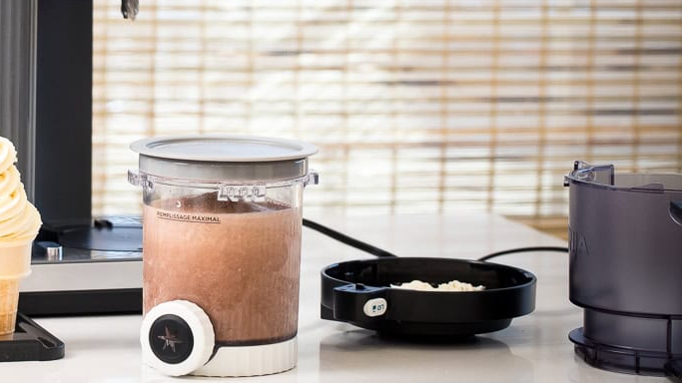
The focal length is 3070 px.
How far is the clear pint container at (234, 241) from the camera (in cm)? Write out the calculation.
Edge pixels: (222, 136), (222, 377)
Real span ≈ 14.2 cm
Span in the image = 377 - 136 = 241 px
Distance = focal length * real span / span in the image = 3070 * 14.2 / 241 = 180.9 cm
